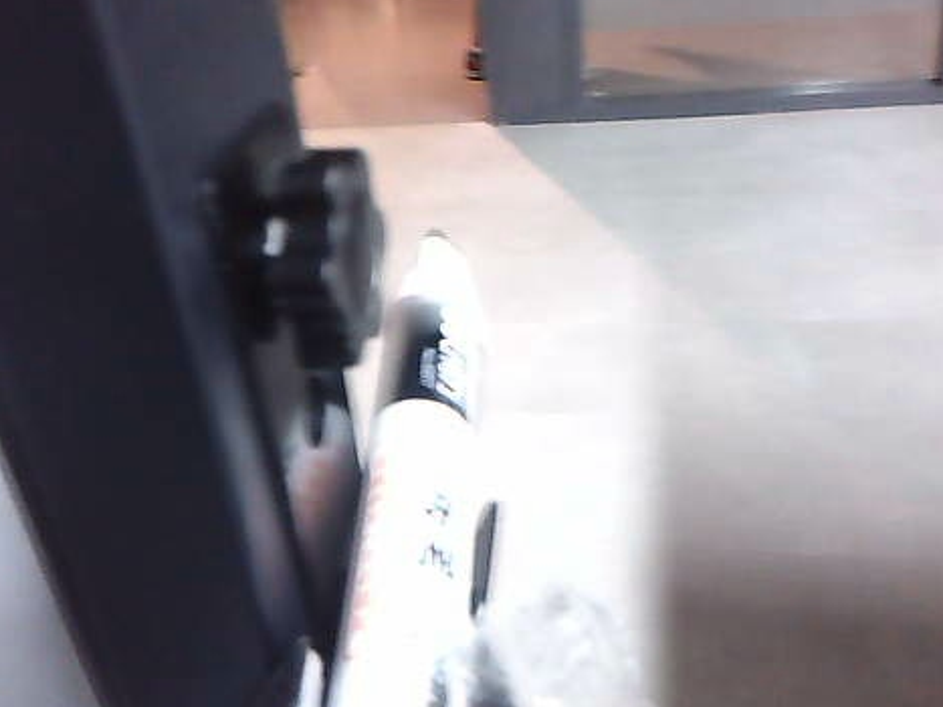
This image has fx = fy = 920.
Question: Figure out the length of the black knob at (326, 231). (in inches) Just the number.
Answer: 0.9

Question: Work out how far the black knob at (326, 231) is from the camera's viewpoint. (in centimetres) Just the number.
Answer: 9.2

